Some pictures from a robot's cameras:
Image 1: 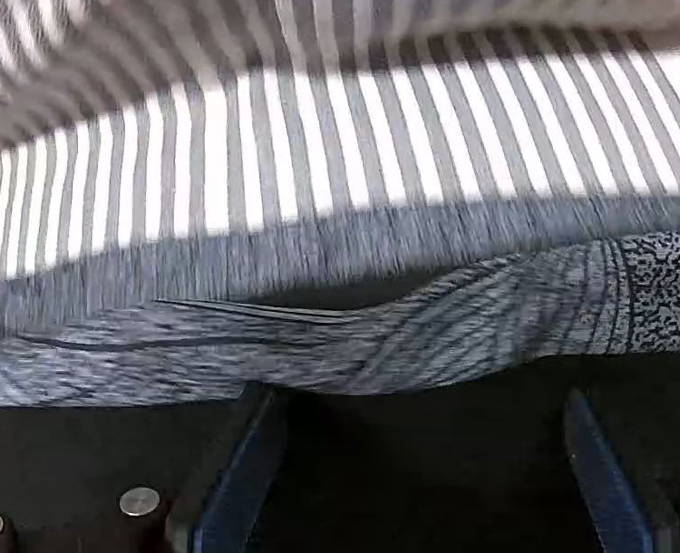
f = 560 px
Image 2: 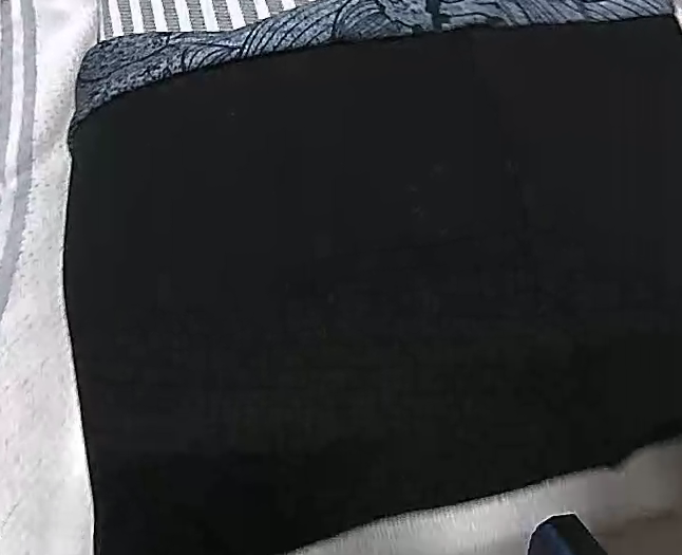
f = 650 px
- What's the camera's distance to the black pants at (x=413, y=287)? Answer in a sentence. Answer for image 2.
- Looking through the camera, the black pants at (x=413, y=287) is about 20.0 cm away.
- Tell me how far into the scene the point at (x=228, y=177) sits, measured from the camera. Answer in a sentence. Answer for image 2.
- The point at (x=228, y=177) lies at roughly 21.1 cm from the camera.
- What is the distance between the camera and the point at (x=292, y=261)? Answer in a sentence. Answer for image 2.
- The distance between the lens and the point at (x=292, y=261) is 20.4 cm.
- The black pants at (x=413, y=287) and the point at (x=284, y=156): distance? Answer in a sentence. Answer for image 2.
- The distance separating the black pants at (x=413, y=287) and the point at (x=284, y=156) is roughly 6.0 cm.
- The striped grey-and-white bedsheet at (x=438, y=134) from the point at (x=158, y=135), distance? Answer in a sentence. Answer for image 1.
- The Euclidean distance from the striped grey-and-white bedsheet at (x=438, y=134) to the point at (x=158, y=135) measures 12.8 cm.
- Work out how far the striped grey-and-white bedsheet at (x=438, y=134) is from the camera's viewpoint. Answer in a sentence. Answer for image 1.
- The distance between the lens and the striped grey-and-white bedsheet at (x=438, y=134) is 22.6 cm.
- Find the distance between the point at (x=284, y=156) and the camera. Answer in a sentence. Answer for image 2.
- The point at (x=284, y=156) lies at roughly 21.2 cm from the camera.
